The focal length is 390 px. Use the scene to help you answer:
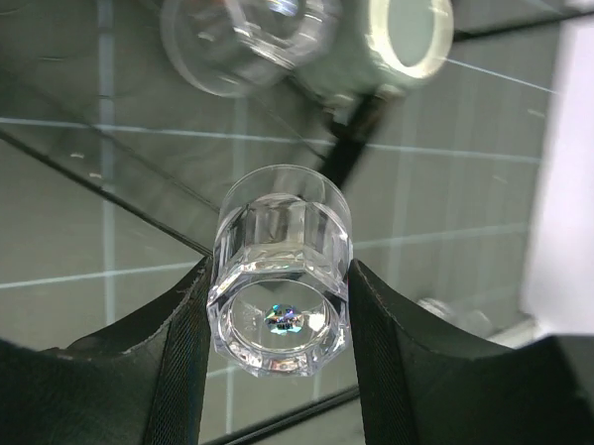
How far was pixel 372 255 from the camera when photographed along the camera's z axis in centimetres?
45.1

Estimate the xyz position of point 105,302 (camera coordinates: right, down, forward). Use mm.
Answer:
(-146, 61, 293)

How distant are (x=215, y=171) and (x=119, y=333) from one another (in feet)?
0.834

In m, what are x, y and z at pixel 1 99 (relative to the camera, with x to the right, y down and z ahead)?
(-0.183, -0.076, 0.234)

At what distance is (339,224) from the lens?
15.0 cm

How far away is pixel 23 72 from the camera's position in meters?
0.238

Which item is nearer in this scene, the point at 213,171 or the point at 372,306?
the point at 372,306

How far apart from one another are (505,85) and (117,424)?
616 mm

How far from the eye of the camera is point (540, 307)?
2.398 ft

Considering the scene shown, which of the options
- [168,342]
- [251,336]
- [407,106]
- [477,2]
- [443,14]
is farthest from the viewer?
[477,2]

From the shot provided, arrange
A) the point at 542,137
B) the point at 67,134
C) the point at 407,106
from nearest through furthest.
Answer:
the point at 67,134, the point at 407,106, the point at 542,137

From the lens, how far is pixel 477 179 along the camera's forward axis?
543 millimetres

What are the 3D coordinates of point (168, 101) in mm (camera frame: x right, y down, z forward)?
(-98, -92, 291)

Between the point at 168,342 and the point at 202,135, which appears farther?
the point at 202,135

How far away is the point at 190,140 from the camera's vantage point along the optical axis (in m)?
0.307

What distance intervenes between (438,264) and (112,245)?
0.410 metres

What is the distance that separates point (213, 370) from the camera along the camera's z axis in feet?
1.176

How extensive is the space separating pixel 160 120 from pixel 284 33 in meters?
0.126

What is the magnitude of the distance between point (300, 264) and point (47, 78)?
0.750ft

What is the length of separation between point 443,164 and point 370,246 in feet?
0.495

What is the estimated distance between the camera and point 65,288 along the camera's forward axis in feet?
0.904

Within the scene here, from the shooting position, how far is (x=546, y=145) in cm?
63.8

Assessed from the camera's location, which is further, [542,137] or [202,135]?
[542,137]
